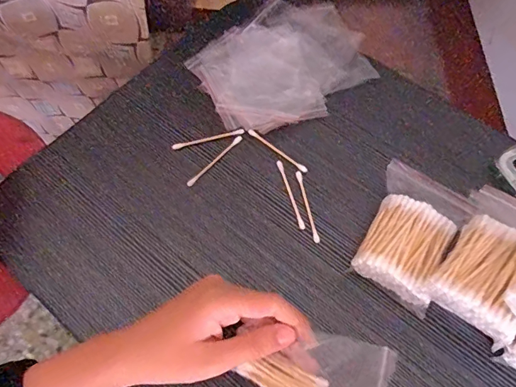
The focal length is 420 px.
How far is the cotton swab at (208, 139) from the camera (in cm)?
40.4
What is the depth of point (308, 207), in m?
0.374
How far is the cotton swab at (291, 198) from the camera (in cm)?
38.2
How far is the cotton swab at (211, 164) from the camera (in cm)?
39.6
